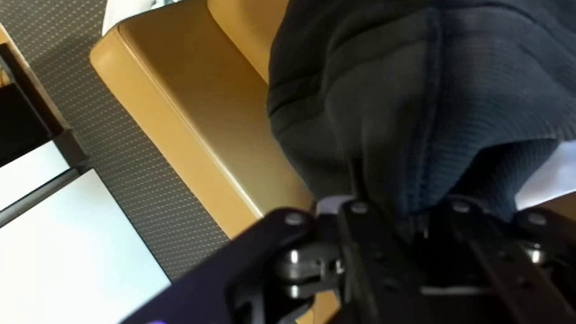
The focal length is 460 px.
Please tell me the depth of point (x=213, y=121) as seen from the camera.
Around 81.9 cm.
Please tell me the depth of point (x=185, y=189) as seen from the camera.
Around 177.9 cm.
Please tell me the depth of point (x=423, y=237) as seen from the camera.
Around 14.0 cm.
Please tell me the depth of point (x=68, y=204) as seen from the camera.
Around 177.2 cm.
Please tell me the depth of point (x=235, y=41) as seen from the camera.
Around 95.7 cm.
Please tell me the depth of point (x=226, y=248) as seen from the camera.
Around 11.1 cm.
